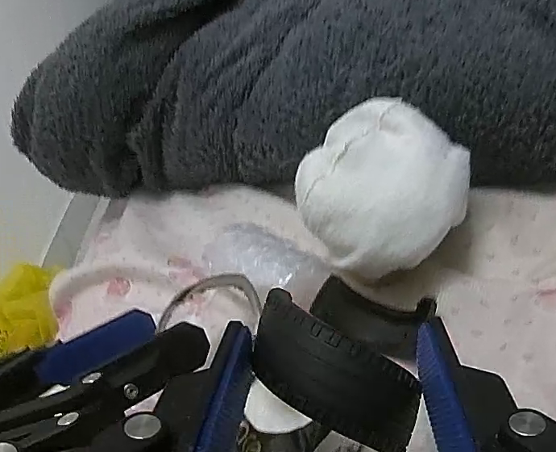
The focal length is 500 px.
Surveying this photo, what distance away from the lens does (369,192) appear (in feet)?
0.599

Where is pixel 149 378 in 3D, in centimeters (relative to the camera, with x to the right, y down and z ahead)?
(-4.4, 5.1, 15.7)

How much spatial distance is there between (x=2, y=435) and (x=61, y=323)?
25.9 cm

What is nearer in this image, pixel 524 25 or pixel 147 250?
pixel 524 25

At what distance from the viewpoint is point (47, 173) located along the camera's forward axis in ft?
1.311

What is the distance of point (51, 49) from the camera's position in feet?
5.411

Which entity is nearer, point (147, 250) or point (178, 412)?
point (178, 412)

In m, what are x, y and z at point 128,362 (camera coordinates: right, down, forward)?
(-0.052, 0.047, 0.162)

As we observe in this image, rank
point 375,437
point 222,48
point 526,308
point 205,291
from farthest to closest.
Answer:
point 222,48 > point 205,291 > point 526,308 > point 375,437

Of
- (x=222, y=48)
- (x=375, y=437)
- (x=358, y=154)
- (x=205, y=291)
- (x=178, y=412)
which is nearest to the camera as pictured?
(x=178, y=412)

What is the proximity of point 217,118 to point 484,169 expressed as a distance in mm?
163

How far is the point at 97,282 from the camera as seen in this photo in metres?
0.343

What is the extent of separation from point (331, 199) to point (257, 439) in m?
0.094

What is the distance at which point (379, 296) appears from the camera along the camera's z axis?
204 millimetres

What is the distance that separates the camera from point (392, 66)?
0.685 ft

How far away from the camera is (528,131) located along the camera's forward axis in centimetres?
17.7

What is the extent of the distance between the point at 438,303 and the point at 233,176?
177 millimetres

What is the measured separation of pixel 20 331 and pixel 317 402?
1167 millimetres

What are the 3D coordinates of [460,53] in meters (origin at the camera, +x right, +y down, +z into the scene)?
(0.075, -0.072, 0.188)

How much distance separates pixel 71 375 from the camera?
0.198 meters

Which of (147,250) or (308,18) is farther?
(147,250)

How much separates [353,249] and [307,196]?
0.097 feet

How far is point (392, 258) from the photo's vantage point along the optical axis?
17.9cm
